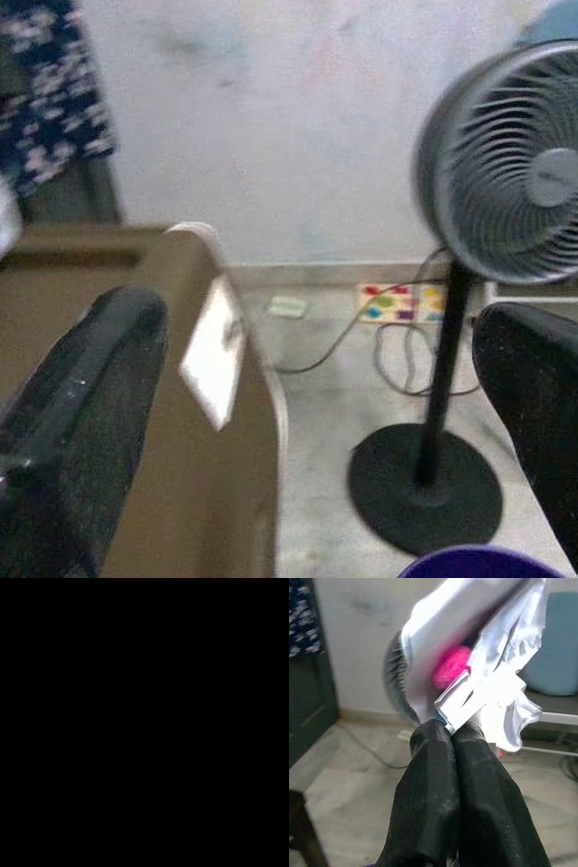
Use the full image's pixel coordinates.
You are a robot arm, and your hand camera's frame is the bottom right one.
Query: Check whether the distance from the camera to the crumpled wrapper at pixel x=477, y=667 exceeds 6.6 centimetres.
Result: yes
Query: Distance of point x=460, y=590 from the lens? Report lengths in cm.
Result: about 8.2 centimetres
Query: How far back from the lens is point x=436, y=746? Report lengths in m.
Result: about 0.073 metres
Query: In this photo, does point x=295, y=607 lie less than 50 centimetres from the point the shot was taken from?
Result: no
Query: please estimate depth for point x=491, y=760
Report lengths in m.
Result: about 0.069 metres
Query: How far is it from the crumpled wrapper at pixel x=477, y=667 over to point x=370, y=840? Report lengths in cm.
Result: about 97.2 centimetres
